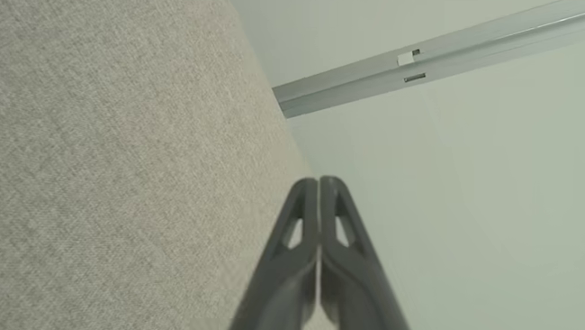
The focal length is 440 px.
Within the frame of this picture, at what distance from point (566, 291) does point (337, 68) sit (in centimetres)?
68.1

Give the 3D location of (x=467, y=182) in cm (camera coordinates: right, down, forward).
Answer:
(32.7, 3.3, 80.7)

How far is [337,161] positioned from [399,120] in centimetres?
14.0

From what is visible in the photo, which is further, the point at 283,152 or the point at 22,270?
the point at 283,152

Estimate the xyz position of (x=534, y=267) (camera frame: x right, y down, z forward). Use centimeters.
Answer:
(49.7, 21.0, 88.0)

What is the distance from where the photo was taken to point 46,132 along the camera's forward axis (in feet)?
0.56

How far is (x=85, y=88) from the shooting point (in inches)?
7.53

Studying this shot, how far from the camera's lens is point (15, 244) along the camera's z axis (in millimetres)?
149

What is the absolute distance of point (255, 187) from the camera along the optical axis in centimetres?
31.9

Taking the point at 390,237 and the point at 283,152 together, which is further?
the point at 390,237

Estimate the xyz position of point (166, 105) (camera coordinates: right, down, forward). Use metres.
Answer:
(-0.068, -0.032, 0.243)

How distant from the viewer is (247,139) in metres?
0.33

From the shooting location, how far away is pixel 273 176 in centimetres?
35.4

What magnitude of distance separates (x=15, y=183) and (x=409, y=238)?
2.712ft

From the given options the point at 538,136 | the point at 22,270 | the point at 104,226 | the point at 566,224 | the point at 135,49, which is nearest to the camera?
the point at 22,270

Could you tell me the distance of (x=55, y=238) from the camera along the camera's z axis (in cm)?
16.4

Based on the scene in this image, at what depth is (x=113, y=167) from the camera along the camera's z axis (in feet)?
0.65

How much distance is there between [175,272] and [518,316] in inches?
38.29

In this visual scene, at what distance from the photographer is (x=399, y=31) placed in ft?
2.22

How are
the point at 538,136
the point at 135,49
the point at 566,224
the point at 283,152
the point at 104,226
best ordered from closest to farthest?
the point at 104,226
the point at 135,49
the point at 283,152
the point at 538,136
the point at 566,224

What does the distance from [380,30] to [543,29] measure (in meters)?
0.24

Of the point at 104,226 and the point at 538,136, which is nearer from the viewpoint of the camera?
the point at 104,226

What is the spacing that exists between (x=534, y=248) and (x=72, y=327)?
35.46 inches
